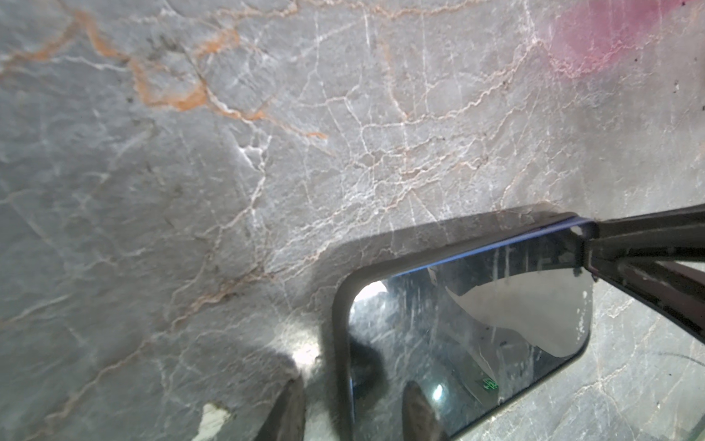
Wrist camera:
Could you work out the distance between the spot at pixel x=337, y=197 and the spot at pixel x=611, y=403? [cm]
roughly 24 cm
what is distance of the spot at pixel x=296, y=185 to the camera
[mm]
roughly 95 mm
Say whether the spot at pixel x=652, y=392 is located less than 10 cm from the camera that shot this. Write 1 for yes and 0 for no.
0
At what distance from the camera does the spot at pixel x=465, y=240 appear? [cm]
roughly 13 cm
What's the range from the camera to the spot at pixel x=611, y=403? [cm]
roughly 20 cm
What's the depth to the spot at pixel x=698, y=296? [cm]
roughly 13 cm
